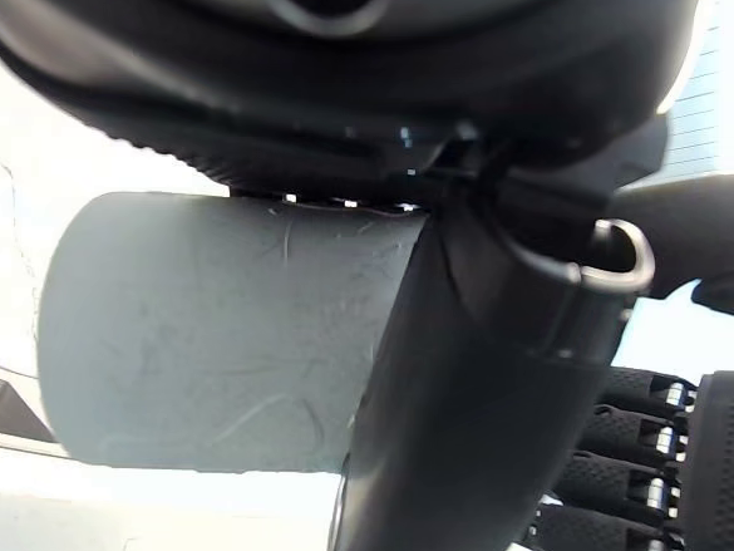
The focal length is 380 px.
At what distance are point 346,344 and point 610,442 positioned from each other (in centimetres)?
12.0

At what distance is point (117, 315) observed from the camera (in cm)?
7.7

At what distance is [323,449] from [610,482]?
0.111m

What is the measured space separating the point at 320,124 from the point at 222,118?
1.2 cm

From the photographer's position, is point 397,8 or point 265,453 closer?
point 397,8

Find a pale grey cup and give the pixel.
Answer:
[221, 328]

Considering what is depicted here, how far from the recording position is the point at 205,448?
0.077 meters

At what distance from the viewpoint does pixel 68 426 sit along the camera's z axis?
0.252 feet

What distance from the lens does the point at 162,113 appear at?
5.1 cm

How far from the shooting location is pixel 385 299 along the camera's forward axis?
7.6cm

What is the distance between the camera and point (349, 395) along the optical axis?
7.6cm

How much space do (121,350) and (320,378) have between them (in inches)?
1.52

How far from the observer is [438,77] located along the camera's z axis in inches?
1.70

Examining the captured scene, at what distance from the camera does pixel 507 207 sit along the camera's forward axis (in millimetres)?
51

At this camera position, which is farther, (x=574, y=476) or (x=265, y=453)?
(x=574, y=476)

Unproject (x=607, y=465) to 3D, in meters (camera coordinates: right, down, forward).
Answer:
(0.086, 0.068, 0.129)

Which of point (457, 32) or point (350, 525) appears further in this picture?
point (350, 525)

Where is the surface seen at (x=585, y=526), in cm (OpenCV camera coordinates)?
(7.5, 8.6, 12.4)
